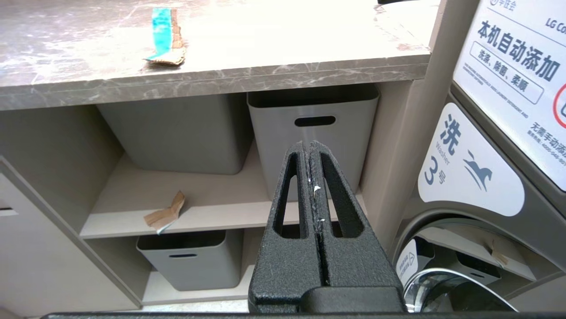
Q1. Which is the more faraway one, the point at (455, 171) or the point at (247, 239)?
A1. The point at (247, 239).

Q2. The point at (204, 37) is how far from the camera?
A2. 46.7 centimetres.

Q3. I'd like the distance from the camera to the point at (261, 196).
A3. 76.8 centimetres.

Q4. What's the range from the camera to the point at (46, 256)?
A4. 71.9 centimetres.

Q5. For this image, is the point at (86, 86) less than 60 centimetres away from the camera? Reply YES or NO.
A5. YES.

Q6. Quick one: depth of the point at (206, 89)?
A6. 39.6 centimetres.

